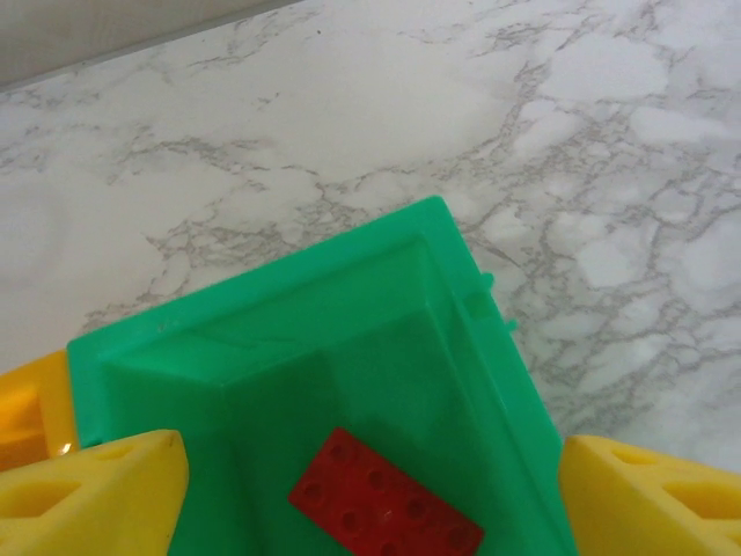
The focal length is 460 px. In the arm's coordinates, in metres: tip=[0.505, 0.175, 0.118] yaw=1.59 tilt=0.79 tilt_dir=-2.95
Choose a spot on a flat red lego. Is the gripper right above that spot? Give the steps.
Flat red lego: pixel (382, 510)
Where the gripper would land: (414, 452)
Error right in the picture ≈ -0.010 m
Error up in the picture ≈ -0.019 m
Picture right, in the arm's axes = (cos(yaw), sin(yaw)) = (cos(1.59), sin(1.59)) = (-0.019, 1.000)
Picture up, in the arm's axes = (-sin(yaw), cos(yaw)) = (-1.000, -0.019)
Move = error right × picture right + error up × picture up = -0.010 × (-0.019, 1.000) + (-0.019) × (-1.000, -0.019) = (0.019, -0.010) m
Target = tip + move = (0.505, 0.175) + (0.019, -0.010) = (0.524, 0.165) m
Length of the move = √(0.019² + (-0.010)²) = 0.021 m
Lined up (within 0.02 m)? 0.021 ≥ 0.02, so no
